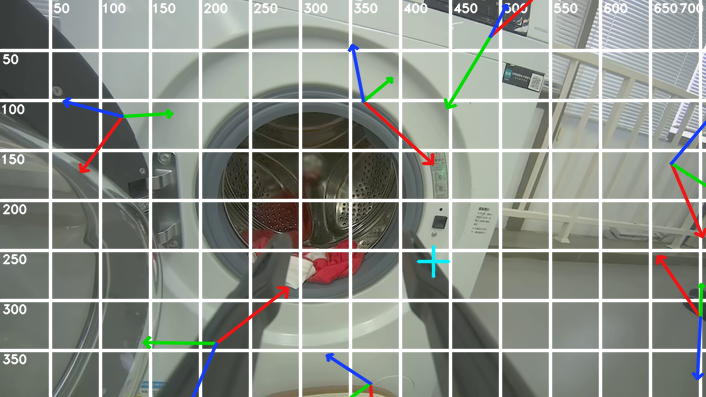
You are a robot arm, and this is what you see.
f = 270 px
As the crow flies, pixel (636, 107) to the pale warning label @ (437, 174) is 1372 mm.
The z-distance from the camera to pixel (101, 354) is 232 mm.
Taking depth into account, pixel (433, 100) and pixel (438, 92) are 13 mm apart.
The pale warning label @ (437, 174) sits 395 mm from the camera.
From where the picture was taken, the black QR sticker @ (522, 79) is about 356 mm away.
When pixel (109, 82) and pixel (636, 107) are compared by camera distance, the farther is pixel (636, 107).
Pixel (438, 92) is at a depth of 342 mm.
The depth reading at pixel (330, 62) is 324 mm.
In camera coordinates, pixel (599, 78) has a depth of 1027 mm.
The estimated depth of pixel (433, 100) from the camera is 353 mm.
